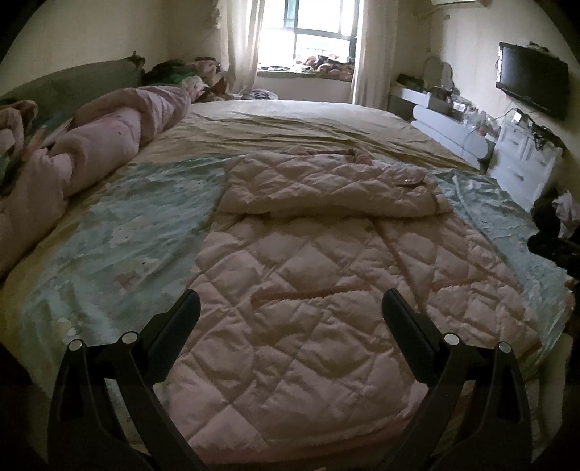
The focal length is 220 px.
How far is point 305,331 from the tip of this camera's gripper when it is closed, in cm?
10.6

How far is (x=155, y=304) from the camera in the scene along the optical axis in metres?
0.256

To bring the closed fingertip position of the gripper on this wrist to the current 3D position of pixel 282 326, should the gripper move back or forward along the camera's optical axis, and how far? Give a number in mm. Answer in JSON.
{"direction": "forward", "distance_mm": 84}

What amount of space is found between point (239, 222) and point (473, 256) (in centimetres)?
42.6

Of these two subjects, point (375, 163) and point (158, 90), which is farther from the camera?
point (158, 90)

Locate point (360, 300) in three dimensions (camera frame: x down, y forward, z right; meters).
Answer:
(0.079, 0.236, 0.080)

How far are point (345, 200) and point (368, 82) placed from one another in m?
2.702

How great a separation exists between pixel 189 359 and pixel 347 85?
3077 millimetres

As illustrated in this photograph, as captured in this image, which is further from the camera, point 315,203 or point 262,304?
point 315,203

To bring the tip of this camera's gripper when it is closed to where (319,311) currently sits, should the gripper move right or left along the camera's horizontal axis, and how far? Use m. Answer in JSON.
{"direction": "right", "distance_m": 0.032}

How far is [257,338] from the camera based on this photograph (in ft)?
0.669

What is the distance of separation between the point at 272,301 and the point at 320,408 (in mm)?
127

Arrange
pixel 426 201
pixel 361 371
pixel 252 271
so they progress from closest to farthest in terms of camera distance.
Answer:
pixel 361 371 < pixel 252 271 < pixel 426 201

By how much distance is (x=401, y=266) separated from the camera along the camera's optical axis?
0.293 meters

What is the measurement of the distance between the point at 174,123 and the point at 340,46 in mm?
2990

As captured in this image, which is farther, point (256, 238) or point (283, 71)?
point (283, 71)

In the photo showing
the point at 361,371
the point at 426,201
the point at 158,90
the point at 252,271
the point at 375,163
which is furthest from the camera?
the point at 158,90

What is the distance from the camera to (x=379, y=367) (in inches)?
6.87

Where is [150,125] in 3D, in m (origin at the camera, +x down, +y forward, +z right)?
(-0.443, 0.730, -0.585)

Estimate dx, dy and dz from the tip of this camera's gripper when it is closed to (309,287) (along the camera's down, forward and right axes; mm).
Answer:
(32, 127, 23)

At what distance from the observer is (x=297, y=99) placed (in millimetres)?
2485

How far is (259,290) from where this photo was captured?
0.819 feet

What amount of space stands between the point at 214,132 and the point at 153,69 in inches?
58.47

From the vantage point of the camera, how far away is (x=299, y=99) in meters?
2.491

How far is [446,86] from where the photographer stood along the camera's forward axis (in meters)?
1.686

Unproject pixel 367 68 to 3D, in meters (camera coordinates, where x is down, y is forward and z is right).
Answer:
(-1.978, 2.076, 0.949)

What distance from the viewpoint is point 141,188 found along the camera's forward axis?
1.648ft
